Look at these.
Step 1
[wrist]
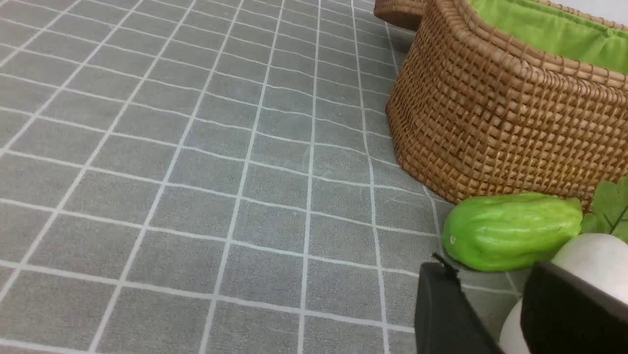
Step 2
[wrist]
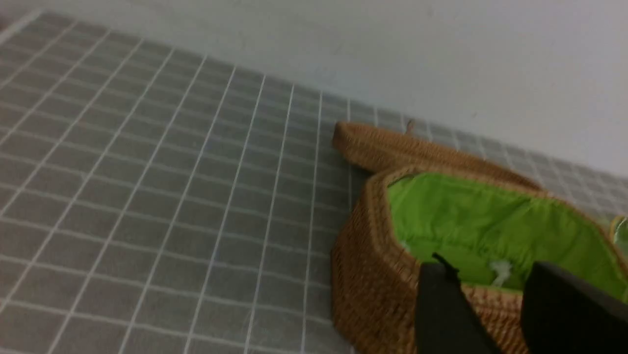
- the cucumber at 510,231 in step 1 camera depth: 279 millimeters
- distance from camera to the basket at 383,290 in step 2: 354 millimeters
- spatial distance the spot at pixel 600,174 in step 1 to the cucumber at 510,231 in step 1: 112 millimeters
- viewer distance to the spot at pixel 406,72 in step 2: 715 millimeters
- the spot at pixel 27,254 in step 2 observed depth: 379 millimeters
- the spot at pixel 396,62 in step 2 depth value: 704 millimeters
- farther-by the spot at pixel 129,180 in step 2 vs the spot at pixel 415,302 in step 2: 139 millimeters
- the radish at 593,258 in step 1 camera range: 243 millimeters
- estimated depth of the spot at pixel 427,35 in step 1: 362 millimeters
